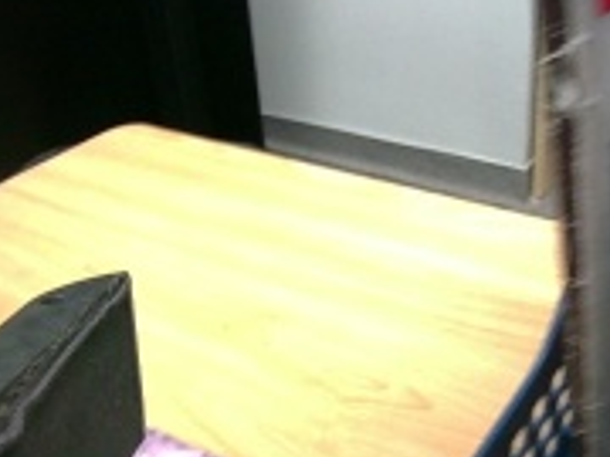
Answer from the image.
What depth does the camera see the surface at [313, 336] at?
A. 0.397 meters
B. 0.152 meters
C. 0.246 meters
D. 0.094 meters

A

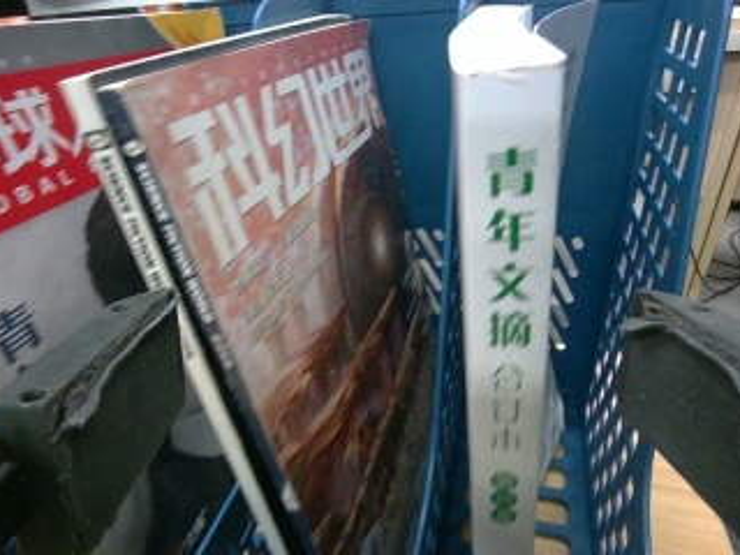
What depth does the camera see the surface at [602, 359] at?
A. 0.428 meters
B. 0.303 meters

B

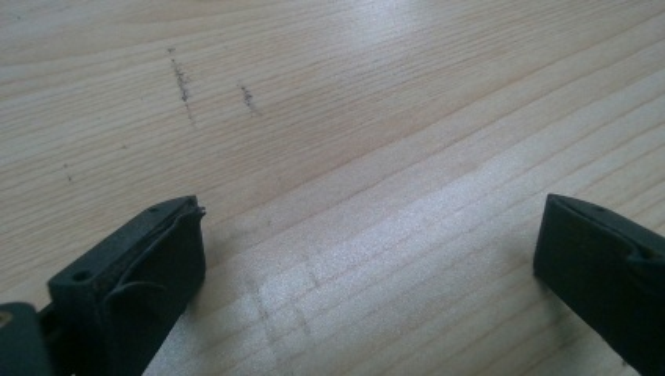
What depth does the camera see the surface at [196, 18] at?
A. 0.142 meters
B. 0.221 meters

A

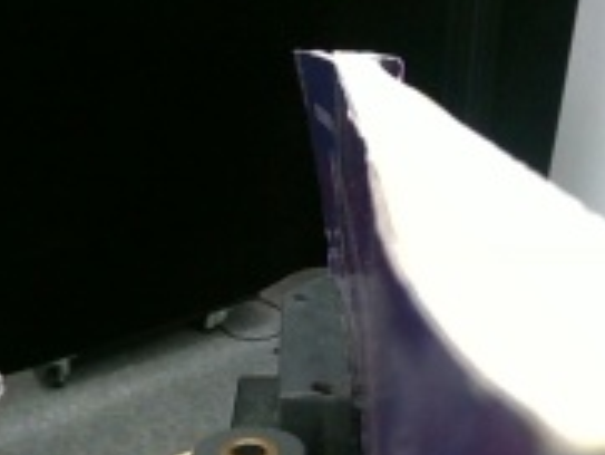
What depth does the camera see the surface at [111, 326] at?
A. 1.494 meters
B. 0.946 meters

A

